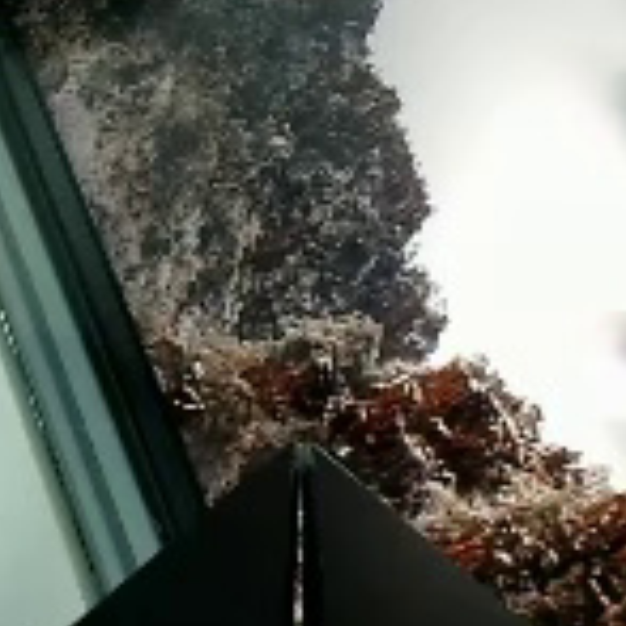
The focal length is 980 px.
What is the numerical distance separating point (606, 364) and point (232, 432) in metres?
0.184

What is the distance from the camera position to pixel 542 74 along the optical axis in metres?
0.490

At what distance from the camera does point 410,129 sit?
0.503 metres

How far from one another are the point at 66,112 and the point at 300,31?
0.481 ft

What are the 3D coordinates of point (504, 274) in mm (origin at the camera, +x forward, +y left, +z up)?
(468, -91, 18)

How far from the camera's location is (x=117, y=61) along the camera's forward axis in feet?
1.884

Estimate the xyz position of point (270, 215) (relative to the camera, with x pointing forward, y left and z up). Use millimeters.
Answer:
(516, 22, 51)

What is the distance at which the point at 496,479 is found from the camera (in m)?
0.444

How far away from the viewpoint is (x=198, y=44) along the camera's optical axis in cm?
55.9

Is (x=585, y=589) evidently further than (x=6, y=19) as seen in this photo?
No

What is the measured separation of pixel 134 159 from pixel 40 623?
258mm

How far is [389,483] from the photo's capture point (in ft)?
1.500

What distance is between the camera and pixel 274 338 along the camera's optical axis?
1.627 ft

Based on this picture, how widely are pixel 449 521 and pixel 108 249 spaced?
0.241m

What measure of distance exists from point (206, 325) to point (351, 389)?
8.8 cm

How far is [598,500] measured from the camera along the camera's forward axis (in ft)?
1.408

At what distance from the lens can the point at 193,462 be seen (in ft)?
1.623

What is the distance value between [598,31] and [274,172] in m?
0.175

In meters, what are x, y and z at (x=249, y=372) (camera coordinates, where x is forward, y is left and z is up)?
(0.495, 0.033, -0.030)

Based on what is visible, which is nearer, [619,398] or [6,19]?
[619,398]
